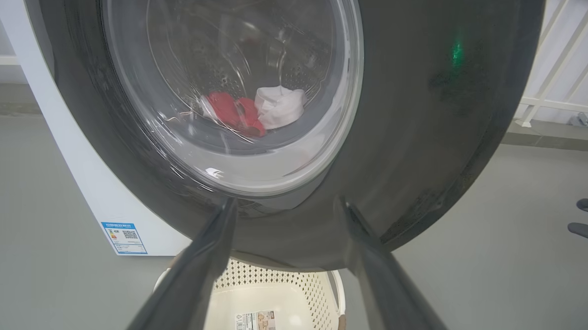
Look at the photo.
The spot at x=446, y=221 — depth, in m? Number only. 0.744
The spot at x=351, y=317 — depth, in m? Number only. 0.490
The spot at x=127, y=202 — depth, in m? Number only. 0.436
